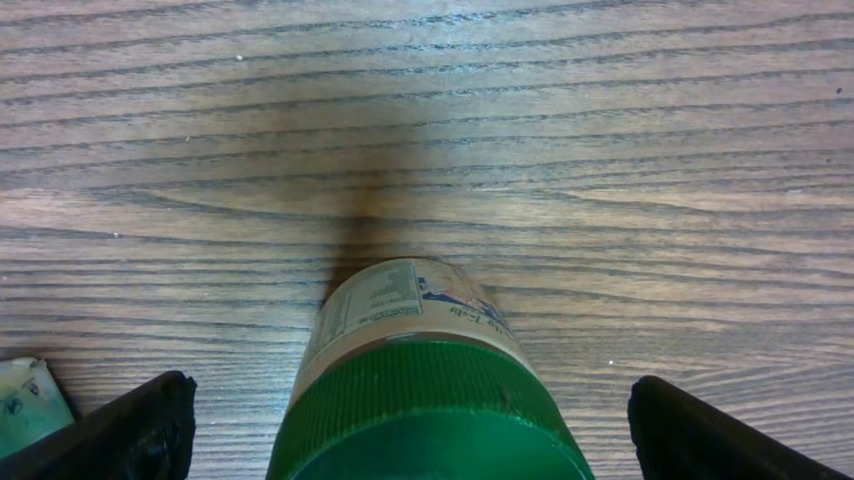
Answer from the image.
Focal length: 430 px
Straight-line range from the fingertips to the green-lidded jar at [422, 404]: 0.8 inches.
